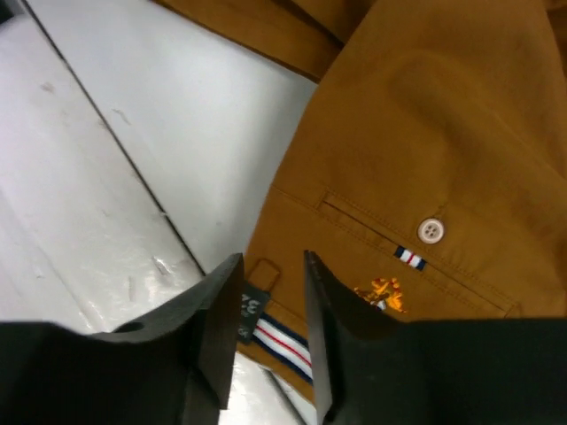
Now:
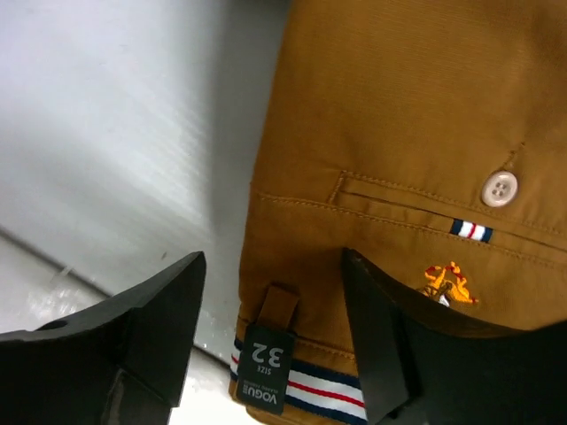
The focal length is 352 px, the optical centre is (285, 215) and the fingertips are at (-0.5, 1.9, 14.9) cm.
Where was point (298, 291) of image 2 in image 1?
[279, 268]
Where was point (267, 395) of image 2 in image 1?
[241, 331]
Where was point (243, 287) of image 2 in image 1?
[247, 253]
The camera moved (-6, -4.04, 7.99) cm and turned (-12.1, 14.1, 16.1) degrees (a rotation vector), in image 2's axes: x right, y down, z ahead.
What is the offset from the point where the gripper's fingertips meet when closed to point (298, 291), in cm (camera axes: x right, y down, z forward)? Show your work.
Same point in image 1: (279, 268)
Lens distortion: small
With the camera's turn undone = (279, 268) rotated by (12.1, -14.1, -16.1) degrees = (197, 206)
Shift in x = 197 - 298 = -101 px
Pixels from centre = 197 - 285 = -88 px
Depth = (focal length × move right - pixels from centre × move ahead) / shift = (352 × (-6) - (-88) × 7.99) / (-101) = (-2112 - (-703.12)) / (-101) = -1408.88 / (-101) = 13.9 cm
Right of the camera = (x - centre x) × depth / focal length = (298 - 285) × 13.9 / 352 = 0.5 cm
Down from the camera = (y - centre y) × depth / focal length = (291 - 215) × 13.9 / 352 = 3.0 cm
Offset = (right, down, depth) - fingertips = (0.5, 3.0, 13.9) - (-0.5, 1.9, 14.9) = (1.0, 1.1, -1.0) cm
Would the fingertips close on that exact spot? yes
